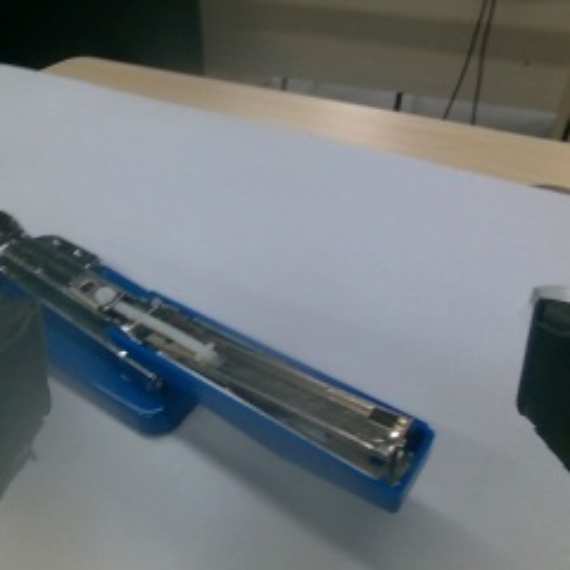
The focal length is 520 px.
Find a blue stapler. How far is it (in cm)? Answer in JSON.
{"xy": [157, 362], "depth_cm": 17.8}
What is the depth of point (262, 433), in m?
0.157
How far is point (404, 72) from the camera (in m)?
1.342
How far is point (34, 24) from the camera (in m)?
0.897
